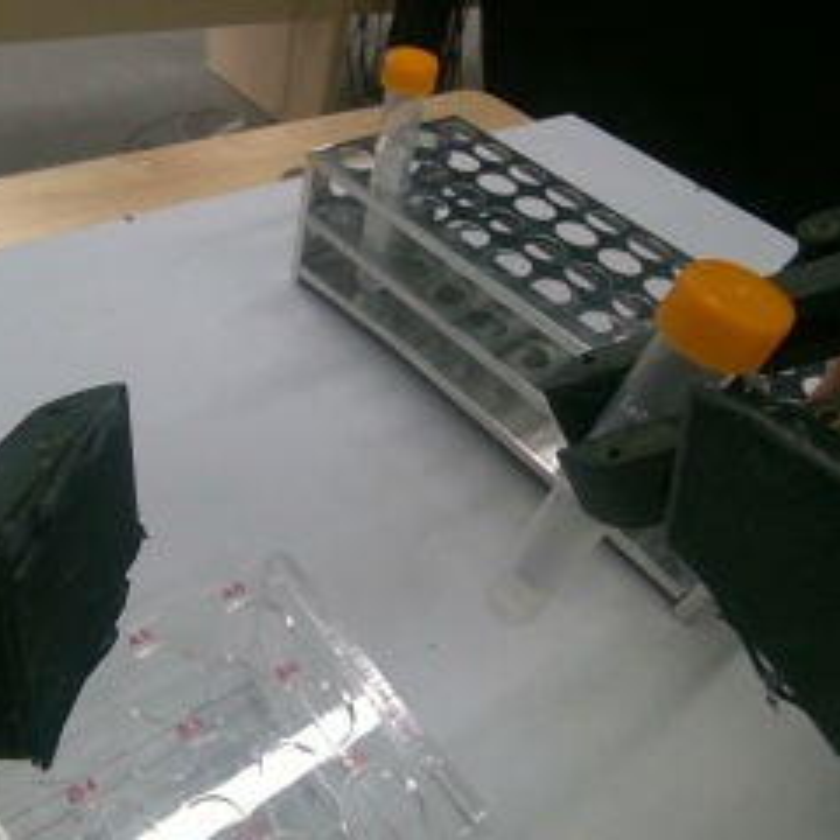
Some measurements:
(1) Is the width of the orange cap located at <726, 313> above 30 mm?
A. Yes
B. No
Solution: B
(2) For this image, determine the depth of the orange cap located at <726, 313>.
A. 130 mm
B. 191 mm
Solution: A
